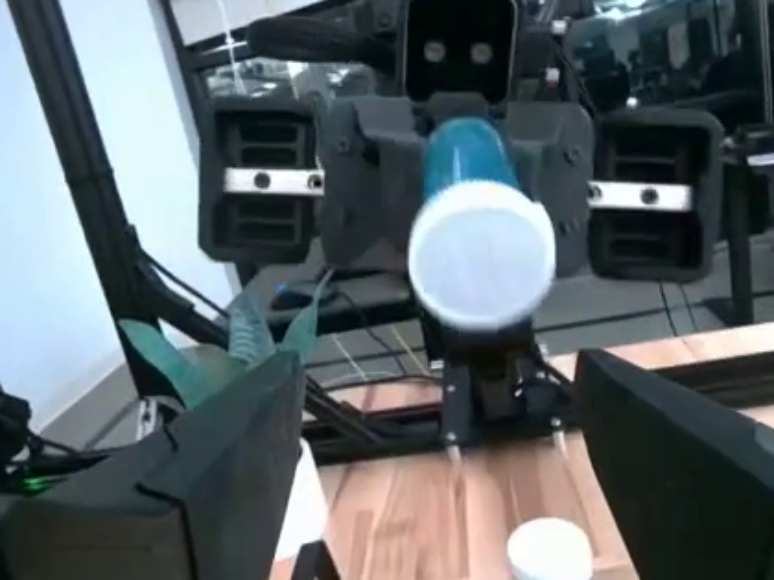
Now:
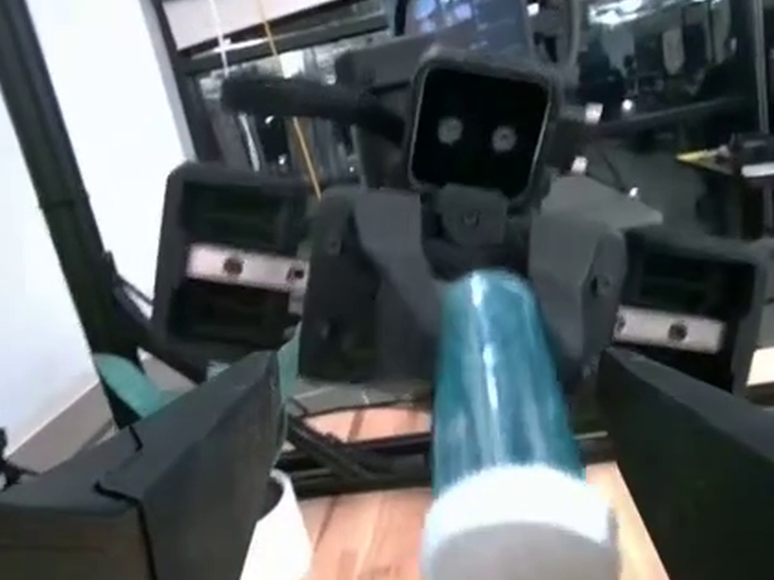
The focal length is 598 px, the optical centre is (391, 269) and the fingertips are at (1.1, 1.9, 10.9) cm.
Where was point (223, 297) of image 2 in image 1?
[256, 216]
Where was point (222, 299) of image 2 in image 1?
[255, 218]
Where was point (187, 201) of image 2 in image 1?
[219, 132]
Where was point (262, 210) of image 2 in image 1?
[283, 139]
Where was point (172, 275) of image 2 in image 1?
[212, 193]
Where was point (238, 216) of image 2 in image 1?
[263, 144]
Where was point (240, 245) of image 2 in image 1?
[267, 167]
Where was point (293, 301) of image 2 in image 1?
[316, 207]
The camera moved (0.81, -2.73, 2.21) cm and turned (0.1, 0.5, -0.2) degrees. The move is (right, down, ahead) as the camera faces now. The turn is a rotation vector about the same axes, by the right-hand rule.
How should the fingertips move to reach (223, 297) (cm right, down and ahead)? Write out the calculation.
Match in image 1: (256, 216)
Lens distortion: small
Corrected for the turn = (256, 216) rotated by (-0.1, -0.5, 0.2) degrees = (251, 216)
Disparity in y = 216 − 297 = -81 px
Pixels from centre = 216 − 269 = -53 px
Depth = (focal length × move down − pixels from centre × move ahead) / disparity = (598 × (-2.73) − (-53) × 2.21) / (-81) = (-1632.54 − (-117.13)) / (-81) = -1515.41 / (-81) = 18.7 cm
Right of the camera = (x − centre x) × depth / focal length = (223 − 391) × 18.7 / 598 = -5.3 cm
Down from the camera = (y − centre y) × depth / focal length = (297 − 269) × 18.7 / 598 = 0.9 cm
From the fingertips = (right, down, depth) − fingertips = (-5.3, 0.9, 18.7) − (1.1, 1.9, 10.9) = (-6.4, -1.0, 7.8) cm
Between the fingers? no
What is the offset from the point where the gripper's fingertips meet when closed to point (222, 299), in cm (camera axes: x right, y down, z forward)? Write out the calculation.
Match in image 1: (255, 218)
Lens distortion: small
Corrected for the turn = (255, 218) rotated by (-0.1, -0.5, 0.2) degrees = (250, 218)
Disparity in y = 218 − 299 = -81 px
Pixels from centre = 218 − 269 = -51 px
Depth = (focal length × move down − pixels from centre × move ahead) / disparity = (598 × (-2.73) − (-51) × 2.21) / (-81) = (-1632.54 − (-112.71)) / (-81) = -1519.83 / (-81) = 18.8 cm
Right of the camera = (x − centre x) × depth / focal length = (222 − 391) × 18.8 / 598 = -5.3 cm
Down from the camera = (y − centre y) × depth / focal length = (299 − 269) × 18.8 / 598 = 0.9 cm
From the fingertips = (right, down, depth) − fingertips = (-5.3, 0.9, 18.8) − (1.1, 1.9, 10.9) = (-6.4, -1.0, 7.9) cm
Between the fingers? no
